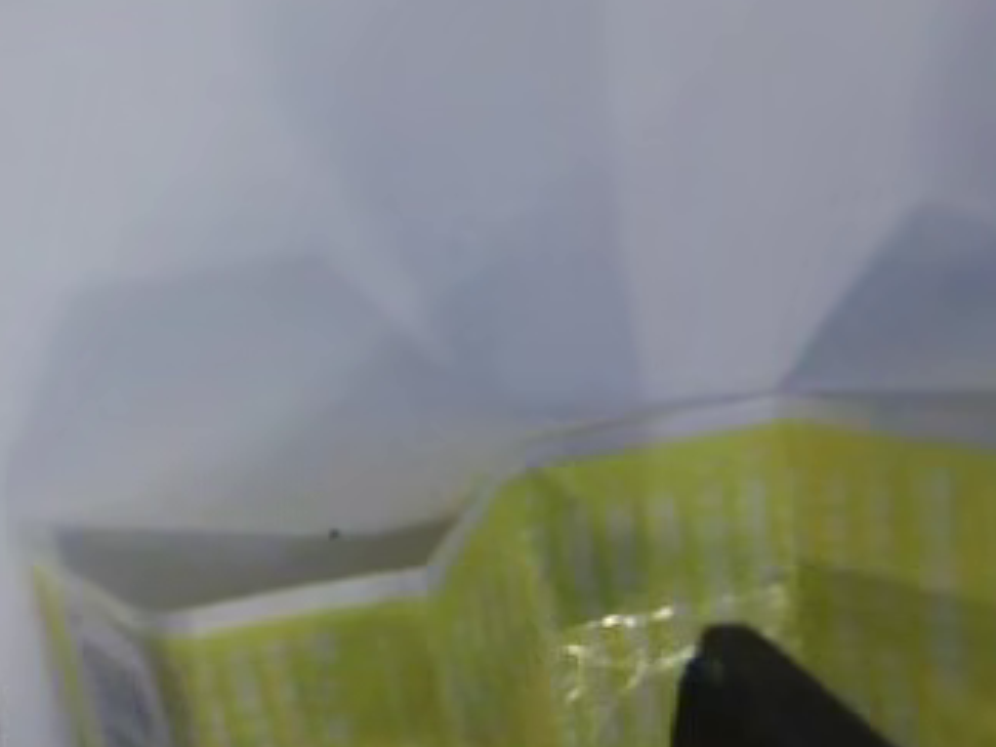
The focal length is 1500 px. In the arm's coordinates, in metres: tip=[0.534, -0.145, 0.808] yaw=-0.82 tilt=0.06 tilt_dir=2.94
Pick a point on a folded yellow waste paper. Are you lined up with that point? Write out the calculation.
Folded yellow waste paper: at (637, 665)
Where the gripper would land: (321, 677)
Offset right in the picture ≈ 0.028 m
Offset up in the picture ≈ -0.007 m
Picture right, in the arm's axes = (cos(yaw), sin(yaw)) = (cos(-0.82), sin(-0.82)) = (0.682, -0.731)
Picture up, in the arm's axes = (-sin(yaw), cos(yaw)) = (0.731, 0.682)
Move = offset right × picture right + offset up × picture up = 0.028 × (0.682, -0.731) + (-0.007) × (0.731, 0.682) = (0.014, -0.025) m
Goal = tip + move = (0.534, -0.145) + (0.014, -0.025) = (0.548, -0.170) m
Length of the move = √(0.014² + (-0.025)²) = 0.029 m
Lined up (within 0.02 m)? 0.029 ≥ 0.02, so no
